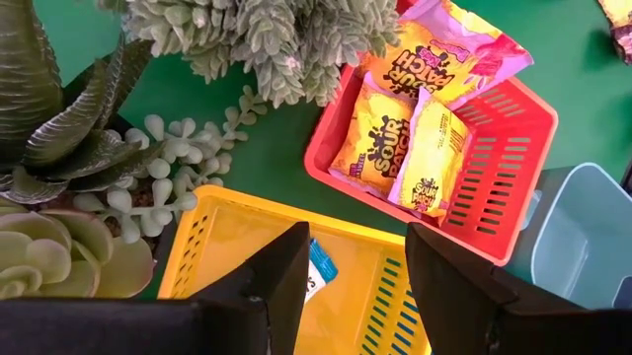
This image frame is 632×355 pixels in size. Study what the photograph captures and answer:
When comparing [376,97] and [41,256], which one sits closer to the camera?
[41,256]

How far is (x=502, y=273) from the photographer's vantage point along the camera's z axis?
0.218 feet

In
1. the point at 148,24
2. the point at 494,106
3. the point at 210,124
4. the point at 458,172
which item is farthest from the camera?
the point at 458,172

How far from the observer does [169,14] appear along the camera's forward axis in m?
0.093

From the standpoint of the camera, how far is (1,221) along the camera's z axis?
0.325ft

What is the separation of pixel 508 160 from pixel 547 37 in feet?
0.490

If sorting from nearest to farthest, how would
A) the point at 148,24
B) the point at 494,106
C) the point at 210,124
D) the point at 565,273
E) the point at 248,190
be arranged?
1. the point at 148,24
2. the point at 210,124
3. the point at 248,190
4. the point at 494,106
5. the point at 565,273

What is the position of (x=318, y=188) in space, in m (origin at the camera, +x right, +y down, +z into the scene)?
(0.000, 0.006, 0.219)

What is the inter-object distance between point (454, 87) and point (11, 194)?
0.220 m

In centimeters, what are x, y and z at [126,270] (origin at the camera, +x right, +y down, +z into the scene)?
(-7.5, 3.5, 12.4)

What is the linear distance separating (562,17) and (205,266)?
0.373 meters

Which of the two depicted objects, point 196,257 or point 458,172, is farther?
point 458,172

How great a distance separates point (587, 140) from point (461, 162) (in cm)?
17.4

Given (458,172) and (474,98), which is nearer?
(474,98)

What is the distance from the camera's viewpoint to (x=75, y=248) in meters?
0.109

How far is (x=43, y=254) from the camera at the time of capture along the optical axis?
0.103 m

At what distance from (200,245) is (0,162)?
10.5 cm

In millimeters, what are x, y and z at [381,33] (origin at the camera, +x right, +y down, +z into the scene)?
(27, -64, 138)

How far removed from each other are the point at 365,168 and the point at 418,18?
0.089 meters

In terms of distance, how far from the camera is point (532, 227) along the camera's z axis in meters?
0.217

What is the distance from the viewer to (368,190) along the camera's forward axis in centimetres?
21.0

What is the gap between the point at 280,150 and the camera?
0.208 meters

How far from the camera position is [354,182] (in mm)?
208
